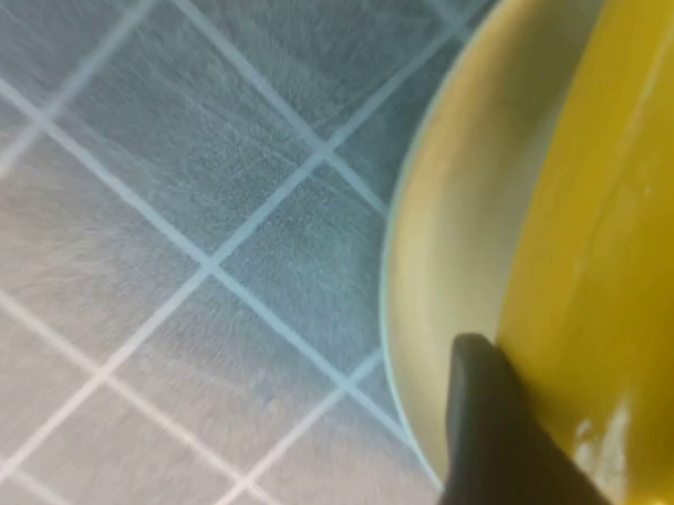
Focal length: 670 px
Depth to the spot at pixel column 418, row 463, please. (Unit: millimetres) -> about 186 mm
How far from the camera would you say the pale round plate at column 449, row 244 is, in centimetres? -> about 15.9 cm
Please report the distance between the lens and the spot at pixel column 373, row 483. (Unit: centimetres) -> about 18.6 cm
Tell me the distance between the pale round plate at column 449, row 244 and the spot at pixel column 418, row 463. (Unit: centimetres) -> about 6.7 cm
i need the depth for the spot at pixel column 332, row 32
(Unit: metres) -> about 0.147 m
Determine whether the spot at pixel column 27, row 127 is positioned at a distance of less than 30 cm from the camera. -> yes
